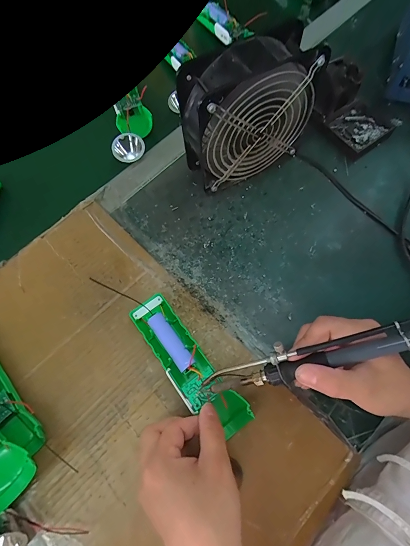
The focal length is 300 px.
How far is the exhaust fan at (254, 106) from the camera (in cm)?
33.0
